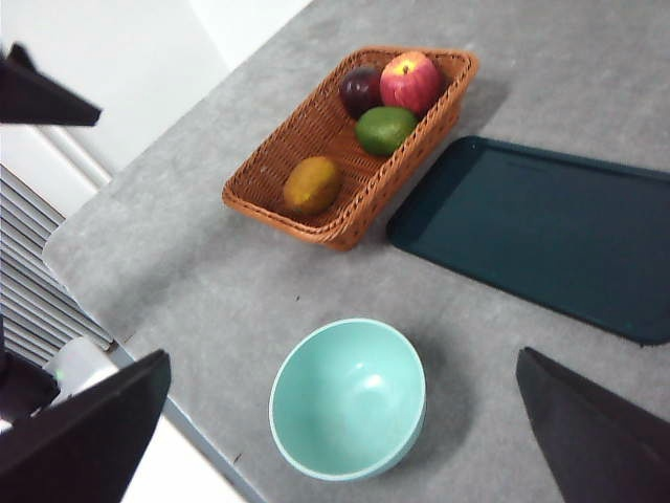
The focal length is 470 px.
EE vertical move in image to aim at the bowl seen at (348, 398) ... down
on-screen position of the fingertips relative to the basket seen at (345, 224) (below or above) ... below
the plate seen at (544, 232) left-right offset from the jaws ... right 18 centimeters
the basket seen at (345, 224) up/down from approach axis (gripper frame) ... down 7 centimeters
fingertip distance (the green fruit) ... 42 centimeters
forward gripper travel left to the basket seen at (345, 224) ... 32 centimeters
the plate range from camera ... 42 centimeters
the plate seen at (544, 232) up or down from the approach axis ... down
